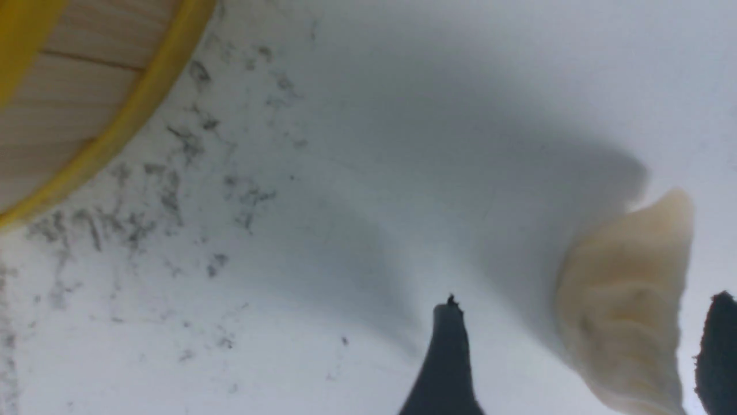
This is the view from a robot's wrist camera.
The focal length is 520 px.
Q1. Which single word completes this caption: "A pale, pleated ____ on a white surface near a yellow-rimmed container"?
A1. Dumpling

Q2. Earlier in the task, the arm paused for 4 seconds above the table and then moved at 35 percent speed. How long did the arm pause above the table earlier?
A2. The arm paused for 4 seconds.

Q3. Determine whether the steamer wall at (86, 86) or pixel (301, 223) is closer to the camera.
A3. The steamer wall at (86, 86)

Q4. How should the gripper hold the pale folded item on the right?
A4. Lightly, without squashing it

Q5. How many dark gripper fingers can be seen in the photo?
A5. Two fingers

